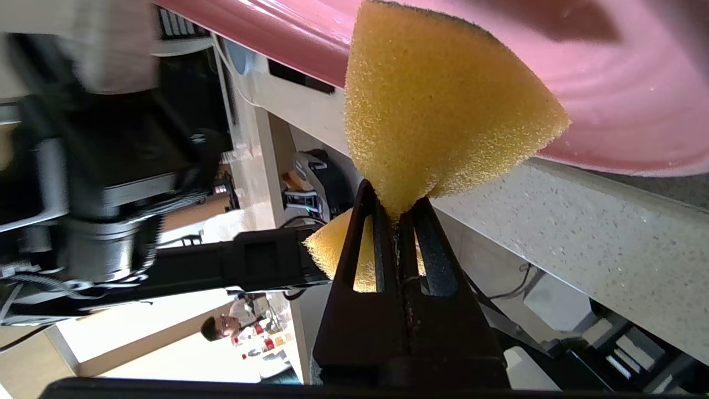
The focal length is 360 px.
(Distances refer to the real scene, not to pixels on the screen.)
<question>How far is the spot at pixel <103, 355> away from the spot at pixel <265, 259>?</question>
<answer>Close to 3.7 meters.</answer>
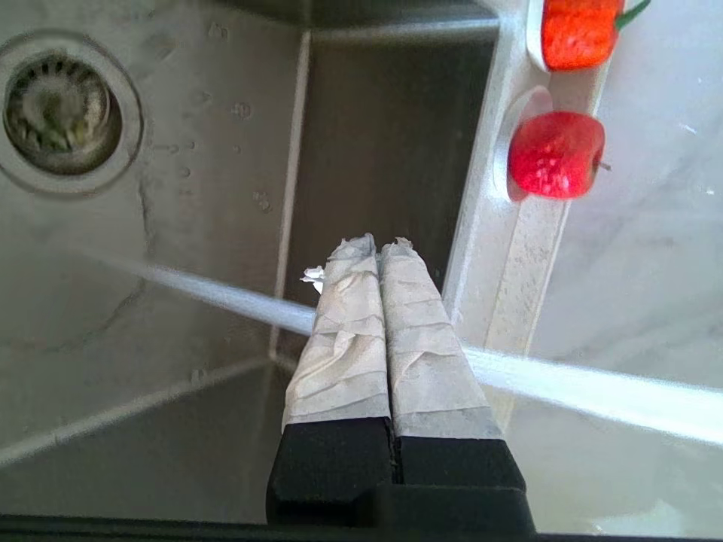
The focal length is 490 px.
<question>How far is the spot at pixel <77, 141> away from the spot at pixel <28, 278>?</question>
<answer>Close to 0.1 meters.</answer>
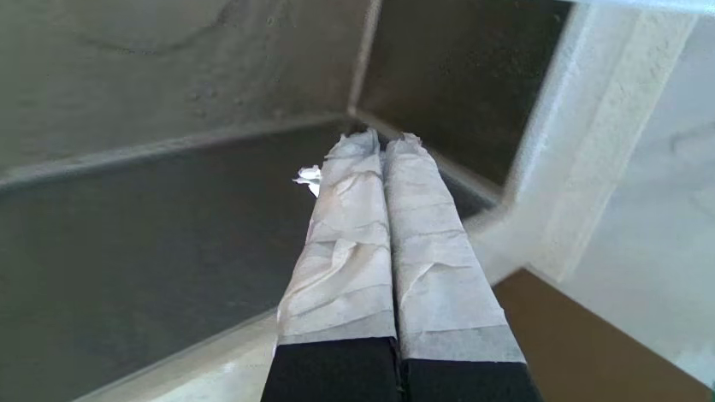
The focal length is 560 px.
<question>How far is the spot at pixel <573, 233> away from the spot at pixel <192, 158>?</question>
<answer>Close to 0.4 meters.</answer>
